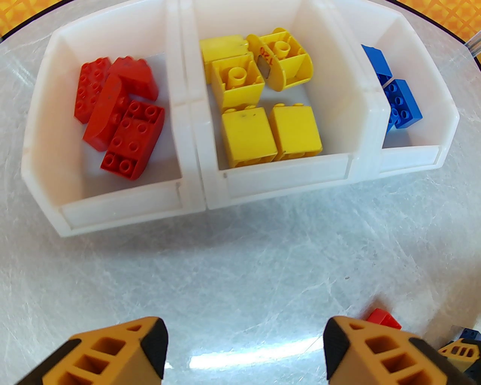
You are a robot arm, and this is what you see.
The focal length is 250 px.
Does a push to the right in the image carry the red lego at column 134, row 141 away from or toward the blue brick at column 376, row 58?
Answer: Toward.
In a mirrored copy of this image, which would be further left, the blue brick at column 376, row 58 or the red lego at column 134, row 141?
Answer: The blue brick.
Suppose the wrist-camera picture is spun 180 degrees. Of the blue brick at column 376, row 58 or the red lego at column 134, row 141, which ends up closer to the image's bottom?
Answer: The blue brick.
